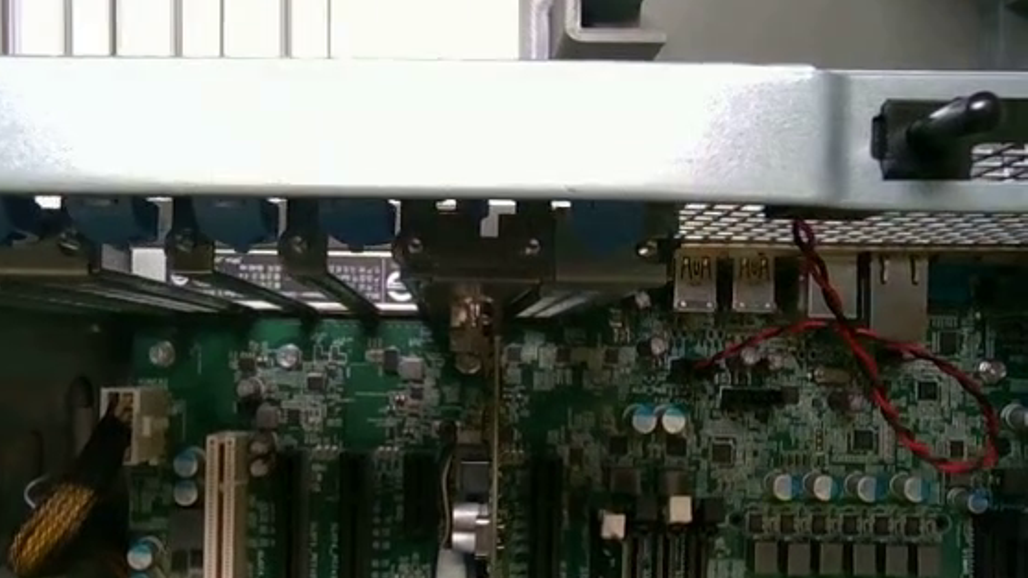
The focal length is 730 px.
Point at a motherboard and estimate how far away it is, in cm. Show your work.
Location: (722, 527)
Edge pixels: (132, 512), (1001, 539)
Size in the image = sqrt((1001 - 132)^2 + (539 - 512)^2) = 869 px
Real size ≈ 28.1 cm
Distance = focal length * real size / size in the image = 730 * 28.1 / 869 = 23.6 cm
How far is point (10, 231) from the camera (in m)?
0.120
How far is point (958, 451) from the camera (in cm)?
23.4
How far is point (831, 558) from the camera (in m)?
0.228
